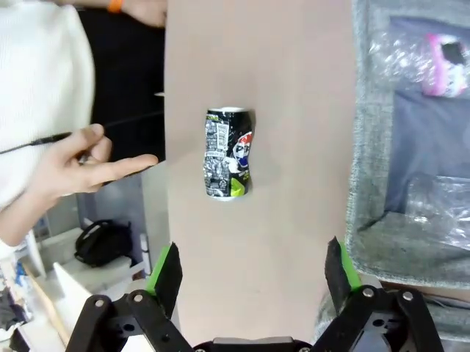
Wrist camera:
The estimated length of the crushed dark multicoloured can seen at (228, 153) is 10.6 cm.
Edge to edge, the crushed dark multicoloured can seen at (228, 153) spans 5.5 cm.
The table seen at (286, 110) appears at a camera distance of 30.0 cm.
